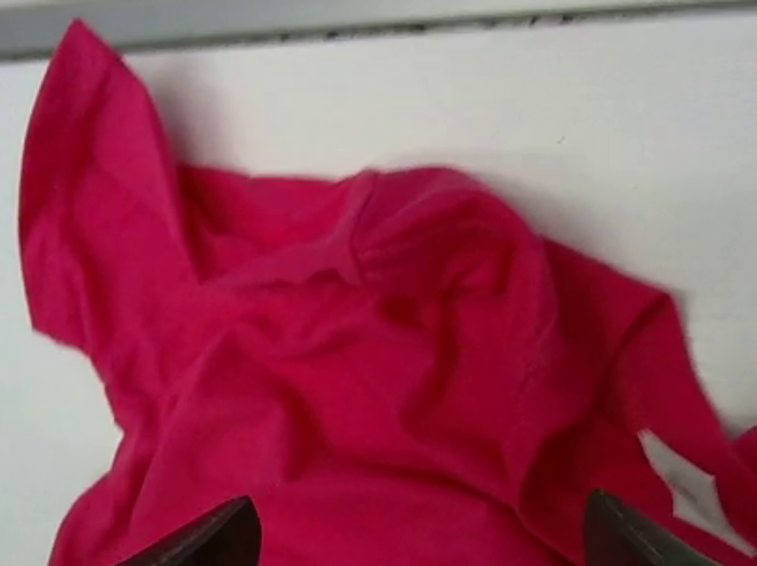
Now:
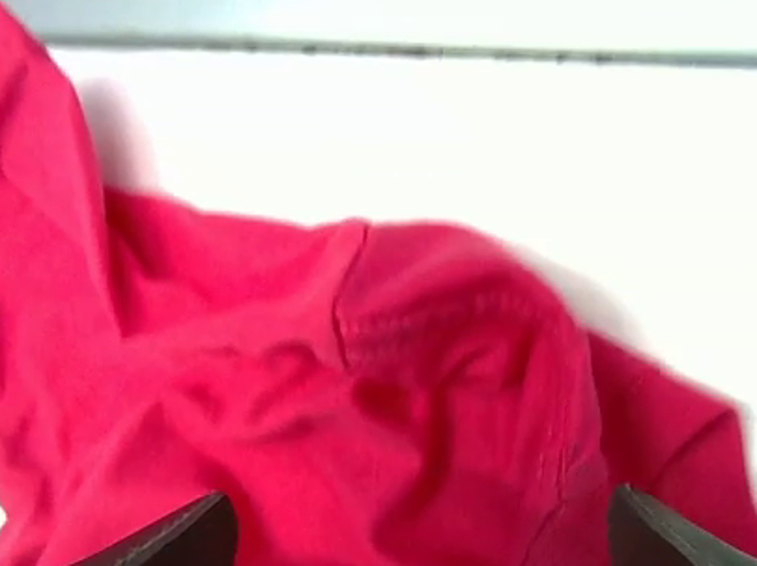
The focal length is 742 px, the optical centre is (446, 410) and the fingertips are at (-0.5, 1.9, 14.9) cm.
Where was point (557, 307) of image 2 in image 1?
[522, 225]
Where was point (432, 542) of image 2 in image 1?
[444, 422]
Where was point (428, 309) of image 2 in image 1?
[422, 235]
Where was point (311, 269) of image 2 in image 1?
[335, 214]
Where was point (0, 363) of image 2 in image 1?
[108, 314]
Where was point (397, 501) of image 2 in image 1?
[417, 392]
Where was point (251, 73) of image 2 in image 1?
[286, 60]
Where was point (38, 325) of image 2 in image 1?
[134, 281]
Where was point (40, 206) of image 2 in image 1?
[128, 186]
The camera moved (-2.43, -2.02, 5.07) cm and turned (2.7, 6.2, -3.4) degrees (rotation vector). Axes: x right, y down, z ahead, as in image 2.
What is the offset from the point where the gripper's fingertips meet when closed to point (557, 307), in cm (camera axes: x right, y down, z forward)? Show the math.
Same point in image 1: (522, 225)
Lens distortion: small
Without the rotation = (522, 225) rotated by (-2.7, -6.2, 3.4) degrees = (451, 265)
Shift in x = 451 - 557 = -106 px
Pixels from centre = 451 - 446 = 5 px
Depth = (focal length · move right - pixels from centre · move ahead) / shift = (742 · (-2.43) - 5 · 5.07) / (-106) = (-1803.06 - 25.35) / (-106) = -1828.41 / (-106) = 17.2 cm
Right of the camera = (x - centre x) · depth / focal length = (557 - 446) · 17.2 / 742 = 2.6 cm
Down from the camera = (y - centre y) · depth / focal length = (307 - 410) · 17.2 / 742 = -2.4 cm
From the fingertips = (right, down, depth) - fingertips = (2.6, -2.4, 17.2) - (-0.5, 1.9, 14.9) = (3.1, -4.3, 2.3) cm
If I closed now, would that point be between the fingertips? no
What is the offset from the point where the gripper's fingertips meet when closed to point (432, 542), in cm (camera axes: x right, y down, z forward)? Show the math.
Same point in image 1: (444, 422)
Lens distortion: small
Without the rotation = (444, 422) rotated by (-2.7, -6.2, 3.4) degrees = (362, 455)
Shift in y = 455 - 542 = -87 px
Pixels from centre = 455 - 410 = 45 px
Depth = (focal length · move down - pixels from centre · move ahead) / shift = (742 · (-2.02) - 45 · 5.07) / (-87) = (-1498.84 - 228.15) / (-87) = -1726.99 / (-87) = 19.9 cm
Right of the camera = (x - centre x) · depth / focal length = (432 - 446) · 19.9 / 742 = -0.4 cm
Down from the camera = (y - centre y) · depth / focal length = (542 - 410) · 19.9 / 742 = 3.5 cm
From the fingertips = (right, down, depth) - fingertips = (-0.4, 3.5, 19.9) - (-0.5, 1.9, 14.9) = (0.1, 1.6, 5.0) cm
If I closed now, would that point be between the fingertips? no
